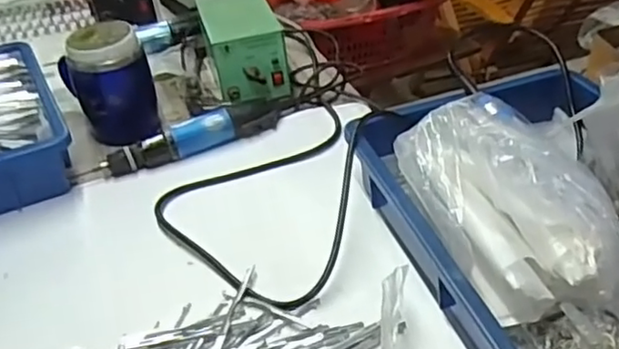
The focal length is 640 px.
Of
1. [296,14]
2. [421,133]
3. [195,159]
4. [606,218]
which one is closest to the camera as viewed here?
[606,218]

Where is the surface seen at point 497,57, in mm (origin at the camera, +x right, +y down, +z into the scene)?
(526, -324, 1738)

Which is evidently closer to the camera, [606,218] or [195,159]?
[606,218]

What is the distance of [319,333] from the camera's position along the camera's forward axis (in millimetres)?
543

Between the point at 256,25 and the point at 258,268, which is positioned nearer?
the point at 258,268

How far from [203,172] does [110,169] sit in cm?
10.7

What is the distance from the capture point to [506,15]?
156.0 centimetres

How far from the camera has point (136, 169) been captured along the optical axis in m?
0.766

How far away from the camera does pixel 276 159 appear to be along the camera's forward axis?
0.753 metres

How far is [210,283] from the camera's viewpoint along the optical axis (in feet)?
2.009

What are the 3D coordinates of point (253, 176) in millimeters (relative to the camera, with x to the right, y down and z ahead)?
(-61, 2, 734)

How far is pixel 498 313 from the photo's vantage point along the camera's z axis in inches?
20.12

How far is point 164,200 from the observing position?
0.711 meters

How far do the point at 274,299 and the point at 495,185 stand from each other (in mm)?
220

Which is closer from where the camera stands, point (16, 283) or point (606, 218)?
point (606, 218)

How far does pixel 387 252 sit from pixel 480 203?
0.146 m

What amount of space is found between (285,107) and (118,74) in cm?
20.1

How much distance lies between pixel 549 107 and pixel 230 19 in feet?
1.410

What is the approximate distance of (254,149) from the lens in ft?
2.552

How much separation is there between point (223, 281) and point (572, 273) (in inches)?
12.31

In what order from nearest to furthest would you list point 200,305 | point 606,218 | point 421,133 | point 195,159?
point 606,218, point 421,133, point 200,305, point 195,159

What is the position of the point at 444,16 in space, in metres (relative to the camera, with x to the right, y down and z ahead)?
(0.375, -0.433, 1.732)

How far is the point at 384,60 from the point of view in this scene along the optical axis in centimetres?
117.1
